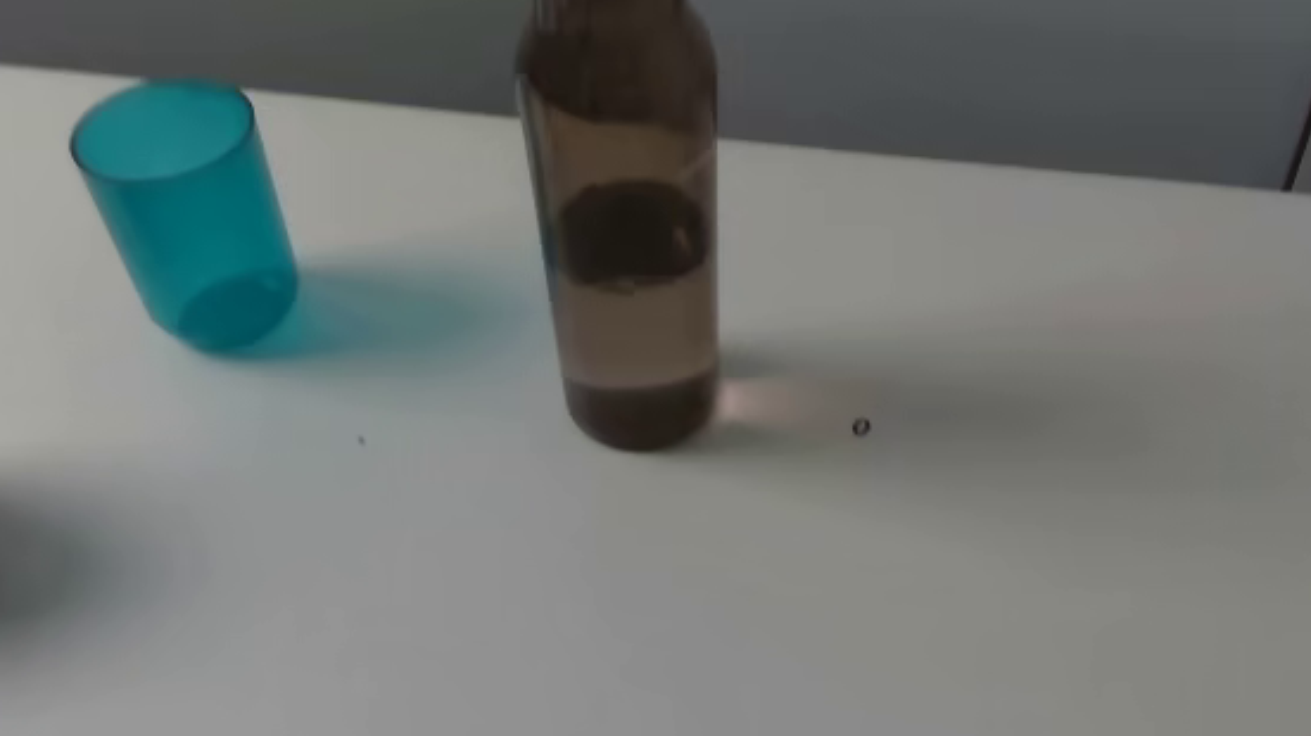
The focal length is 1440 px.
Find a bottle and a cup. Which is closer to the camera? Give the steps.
Bottle: at (621, 202), depth ≈ 43.4 cm
Cup: at (186, 212), depth ≈ 51.6 cm
Compare the depths: 43.4 < 51.6
Closer: bottle
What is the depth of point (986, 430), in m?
0.530
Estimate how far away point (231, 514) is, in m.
0.520
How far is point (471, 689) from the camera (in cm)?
46.9
